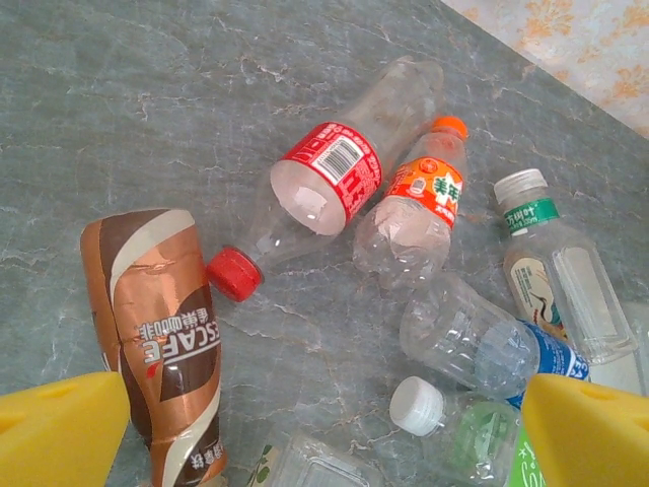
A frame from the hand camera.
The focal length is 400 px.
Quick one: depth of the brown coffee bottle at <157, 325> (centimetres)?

19

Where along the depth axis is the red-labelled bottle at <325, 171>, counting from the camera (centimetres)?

24

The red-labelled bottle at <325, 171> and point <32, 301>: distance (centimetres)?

18

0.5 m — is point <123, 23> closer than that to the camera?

Yes.

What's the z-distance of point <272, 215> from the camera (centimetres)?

24

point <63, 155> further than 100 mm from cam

Yes.

